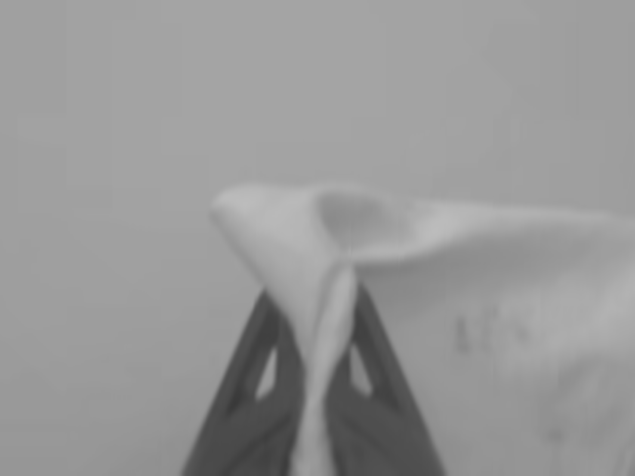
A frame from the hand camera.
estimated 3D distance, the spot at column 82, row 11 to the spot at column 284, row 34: 0.095 m
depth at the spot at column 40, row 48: 0.344 m
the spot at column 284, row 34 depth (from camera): 0.358 m
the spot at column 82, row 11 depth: 0.342 m
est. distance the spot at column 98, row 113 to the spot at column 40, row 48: 0.039 m
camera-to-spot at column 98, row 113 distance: 0.358 m
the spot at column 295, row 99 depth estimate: 0.369 m
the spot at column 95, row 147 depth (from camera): 0.367 m
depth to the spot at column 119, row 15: 0.344 m
